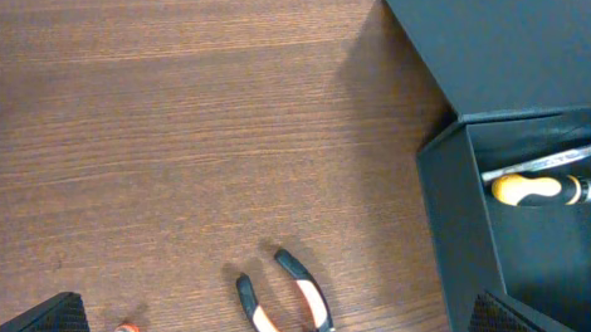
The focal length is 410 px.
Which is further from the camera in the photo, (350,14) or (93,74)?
(350,14)

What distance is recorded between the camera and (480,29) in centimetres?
36.2

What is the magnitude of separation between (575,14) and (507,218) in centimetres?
20.3

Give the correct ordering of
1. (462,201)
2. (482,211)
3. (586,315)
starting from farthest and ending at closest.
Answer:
(586,315), (462,201), (482,211)

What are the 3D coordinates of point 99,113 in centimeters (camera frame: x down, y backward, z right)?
(-4.5, -34.7, -17.0)

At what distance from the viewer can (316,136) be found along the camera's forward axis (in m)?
0.358

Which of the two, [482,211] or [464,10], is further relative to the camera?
[464,10]

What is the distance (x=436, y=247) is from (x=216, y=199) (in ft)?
0.606

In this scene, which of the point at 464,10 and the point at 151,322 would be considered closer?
the point at 151,322

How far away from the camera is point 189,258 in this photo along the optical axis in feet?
1.061

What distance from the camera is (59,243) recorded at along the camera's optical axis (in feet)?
1.042

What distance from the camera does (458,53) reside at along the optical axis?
337 millimetres

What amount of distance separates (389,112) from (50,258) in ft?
1.009

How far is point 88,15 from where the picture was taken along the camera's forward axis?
1.215 feet

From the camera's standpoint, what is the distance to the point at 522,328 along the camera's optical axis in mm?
78

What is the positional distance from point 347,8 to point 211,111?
16.5 centimetres

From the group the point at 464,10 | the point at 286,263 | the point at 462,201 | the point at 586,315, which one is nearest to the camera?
the point at 462,201

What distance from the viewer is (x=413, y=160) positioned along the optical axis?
36.0 centimetres

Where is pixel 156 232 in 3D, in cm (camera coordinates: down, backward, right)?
(5.3, -32.6, -11.3)

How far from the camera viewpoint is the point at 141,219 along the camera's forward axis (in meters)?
0.328

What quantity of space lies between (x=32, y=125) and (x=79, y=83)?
53mm

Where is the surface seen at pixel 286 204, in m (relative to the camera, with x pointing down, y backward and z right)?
(0.032, -0.341, -0.008)

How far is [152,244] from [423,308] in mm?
223
